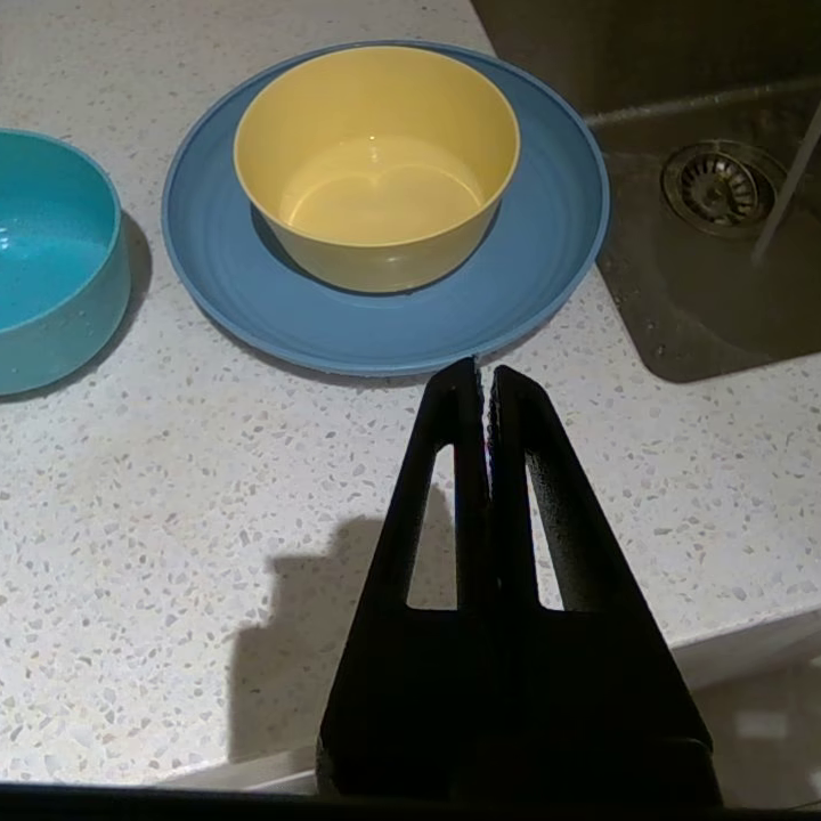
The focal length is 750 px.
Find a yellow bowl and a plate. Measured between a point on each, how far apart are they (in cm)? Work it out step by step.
Yellow bowl: at (375, 155), depth ≈ 38.1 cm
Plate: at (340, 332), depth ≈ 33.6 cm
Difference in the image plane ≈ 9.7 cm
Depth difference = 38.1 - 33.6 = 4.5 cm
Total distance = √(difference in the image plane² + depth difference²) = √(9.7² + 4.5²) = 10.7 cm
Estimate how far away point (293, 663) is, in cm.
27.1
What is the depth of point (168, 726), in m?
0.26
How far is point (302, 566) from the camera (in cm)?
29.1
